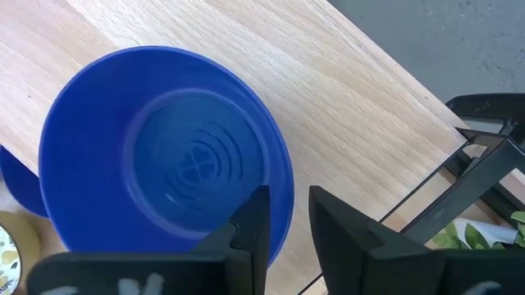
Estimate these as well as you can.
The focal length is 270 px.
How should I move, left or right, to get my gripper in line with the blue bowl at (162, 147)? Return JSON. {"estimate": "left"}
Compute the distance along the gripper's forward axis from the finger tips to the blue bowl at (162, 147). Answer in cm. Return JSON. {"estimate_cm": 4.9}
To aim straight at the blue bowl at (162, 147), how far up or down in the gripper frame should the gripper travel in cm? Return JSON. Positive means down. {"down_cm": -0.3}
